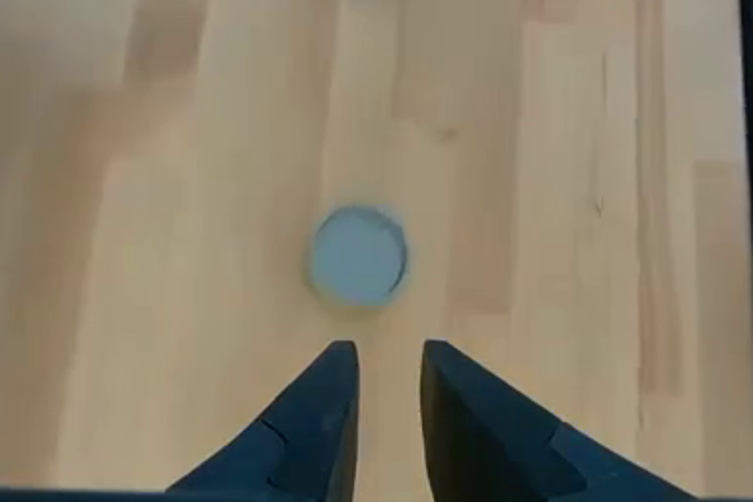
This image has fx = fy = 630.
The gripper tips — how far from the lone can at (360,259) in inches? Digits only.
Answer: 11.5
